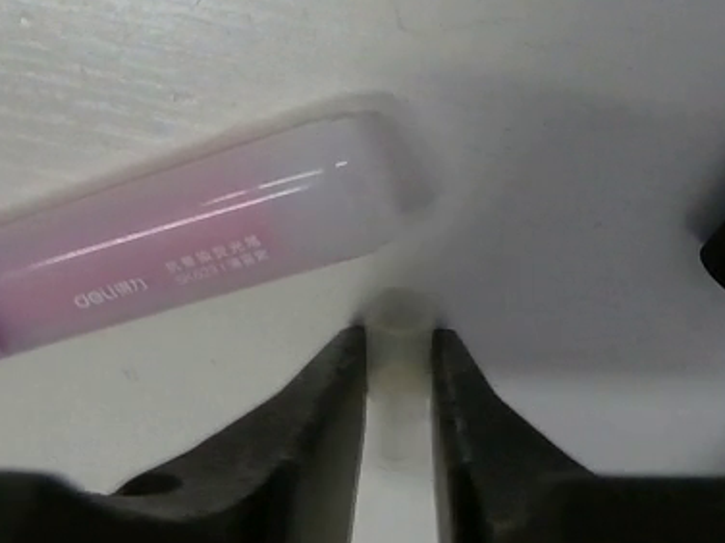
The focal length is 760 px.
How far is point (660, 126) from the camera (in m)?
0.12
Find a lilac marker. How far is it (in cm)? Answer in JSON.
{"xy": [118, 276], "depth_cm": 13.2}
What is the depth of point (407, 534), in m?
0.19
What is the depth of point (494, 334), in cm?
14.8
